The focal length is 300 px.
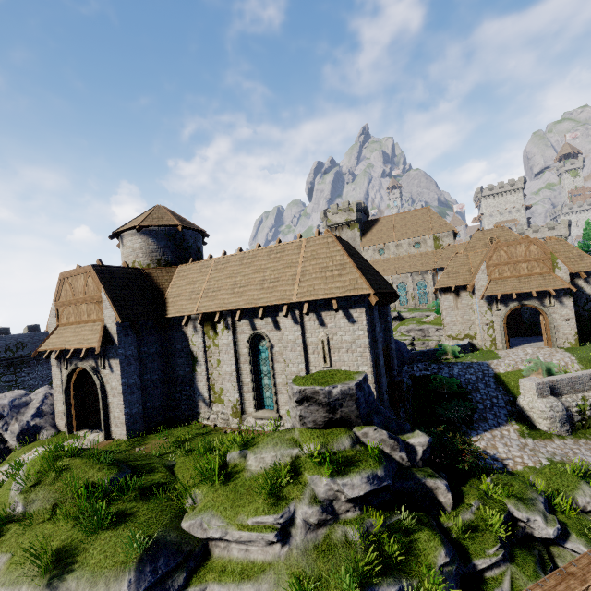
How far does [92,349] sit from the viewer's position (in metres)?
15.8

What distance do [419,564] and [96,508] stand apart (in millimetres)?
8945

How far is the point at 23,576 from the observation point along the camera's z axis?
7004mm

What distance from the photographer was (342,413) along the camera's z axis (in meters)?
9.92

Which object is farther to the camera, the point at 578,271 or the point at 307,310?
the point at 578,271

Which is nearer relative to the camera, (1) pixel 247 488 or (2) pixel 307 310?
(1) pixel 247 488

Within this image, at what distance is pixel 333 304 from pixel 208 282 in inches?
316

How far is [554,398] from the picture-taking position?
16.2 m

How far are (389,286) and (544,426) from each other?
1093 centimetres

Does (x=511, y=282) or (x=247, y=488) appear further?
(x=511, y=282)

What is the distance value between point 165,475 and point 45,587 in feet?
11.4

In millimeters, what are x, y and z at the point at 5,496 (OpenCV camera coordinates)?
(-9237, 6388, 9398)

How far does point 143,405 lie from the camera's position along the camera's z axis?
624 inches

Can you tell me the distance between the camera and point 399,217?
5378cm

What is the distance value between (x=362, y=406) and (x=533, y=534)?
645 centimetres

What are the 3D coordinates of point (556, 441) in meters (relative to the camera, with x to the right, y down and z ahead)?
(13.34, 7.48, 15.11)

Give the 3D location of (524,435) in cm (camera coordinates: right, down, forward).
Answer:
(1186, 726, 1533)

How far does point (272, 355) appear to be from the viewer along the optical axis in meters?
14.4

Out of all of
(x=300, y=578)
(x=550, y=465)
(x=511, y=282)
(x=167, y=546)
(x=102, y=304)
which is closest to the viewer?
(x=300, y=578)

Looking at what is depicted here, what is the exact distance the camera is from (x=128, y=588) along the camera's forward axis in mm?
6570

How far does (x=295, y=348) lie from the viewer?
1370cm

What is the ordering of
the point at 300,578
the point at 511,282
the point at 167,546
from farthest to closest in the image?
the point at 511,282 > the point at 167,546 > the point at 300,578

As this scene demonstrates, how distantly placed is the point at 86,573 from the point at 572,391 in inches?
911
